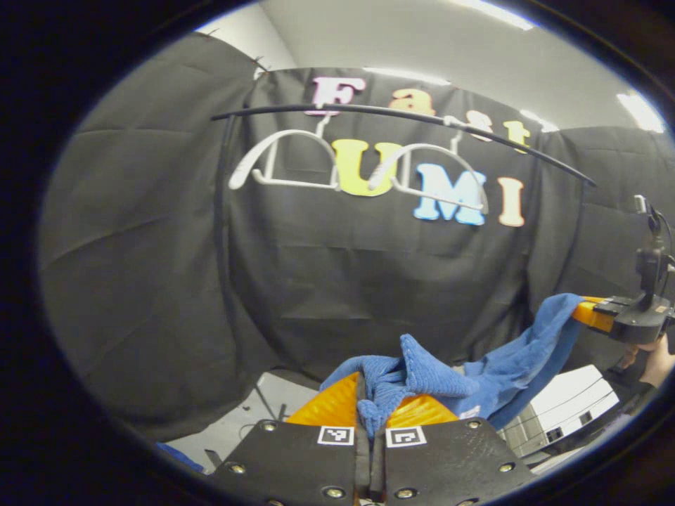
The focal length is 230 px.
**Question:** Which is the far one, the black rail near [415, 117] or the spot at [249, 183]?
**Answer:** spot at [249, 183]

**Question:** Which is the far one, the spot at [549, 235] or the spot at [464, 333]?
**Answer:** spot at [464, 333]

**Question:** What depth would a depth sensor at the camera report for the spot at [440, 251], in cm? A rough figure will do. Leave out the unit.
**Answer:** 103

